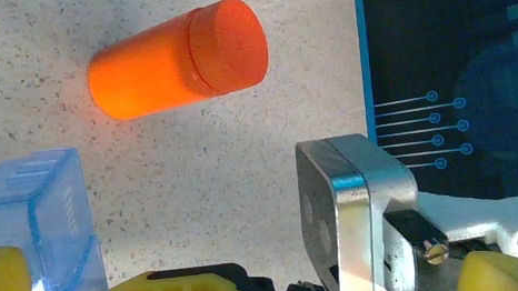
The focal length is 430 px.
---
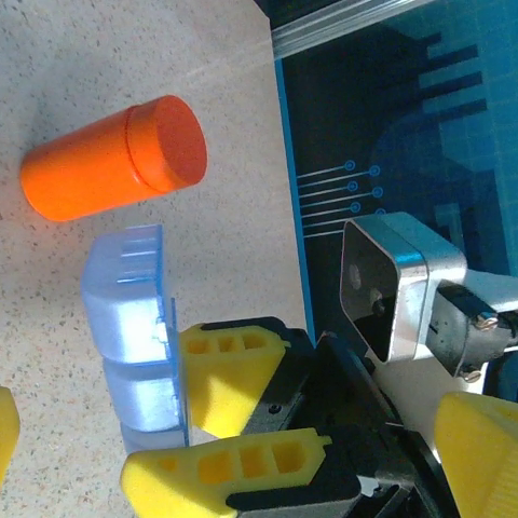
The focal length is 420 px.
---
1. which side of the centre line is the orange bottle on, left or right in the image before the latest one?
left
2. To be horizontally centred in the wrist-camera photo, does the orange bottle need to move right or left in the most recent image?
right
